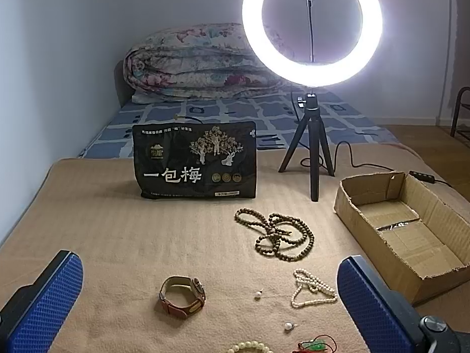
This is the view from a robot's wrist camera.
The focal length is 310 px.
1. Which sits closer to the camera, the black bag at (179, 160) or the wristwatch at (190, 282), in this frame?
the wristwatch
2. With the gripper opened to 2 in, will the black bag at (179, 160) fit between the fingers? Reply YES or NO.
NO
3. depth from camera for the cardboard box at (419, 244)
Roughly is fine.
41 cm
